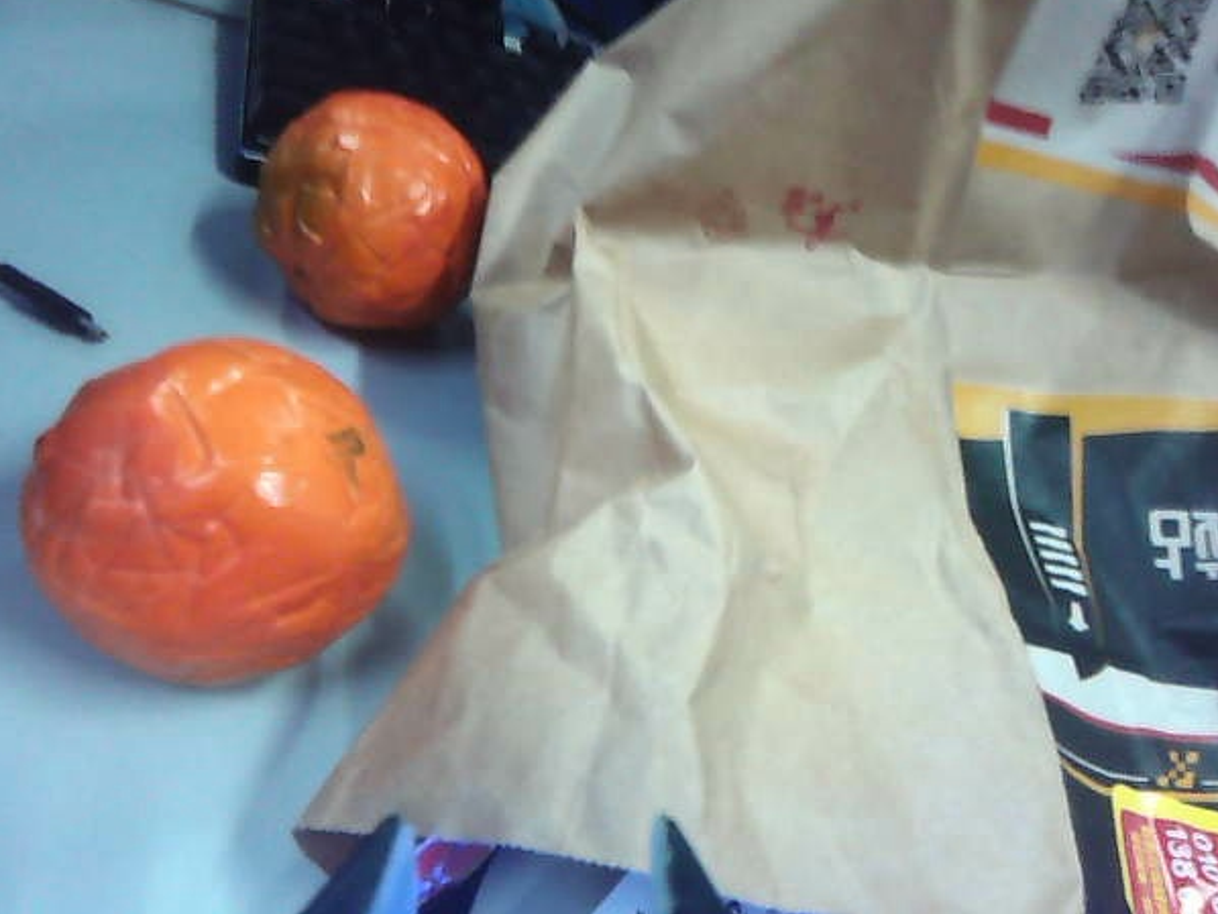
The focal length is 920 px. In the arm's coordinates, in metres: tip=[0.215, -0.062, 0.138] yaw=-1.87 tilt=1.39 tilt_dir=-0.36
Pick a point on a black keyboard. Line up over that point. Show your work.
Black keyboard: pixel (359, 45)
Spot straight below the gripper: below the picture
Error right in the picture: about -0.091 m
Error up in the picture: about 0.361 m
Picture right, in the arm's axes = (cos(yaw), sin(yaw)) = (cos(-1.87), sin(-1.87)) = (-0.295, -0.956)
Picture up, in the arm's axes = (-sin(yaw), cos(yaw)) = (0.956, -0.295)
Move = error right * picture right + error up * picture up = -0.091 * (-0.295, -0.956) + 0.361 * (0.956, -0.295) = (0.372, -0.019) m
Target = tip + move = (0.215, -0.062) + (0.372, -0.019) = (0.587, -0.081) m
Length of the move = sqrt(0.372^2 + (-0.019)^2) = 0.372 m
Lined up before the move (within 0.02 m)? 0.372 >= 0.02, so no
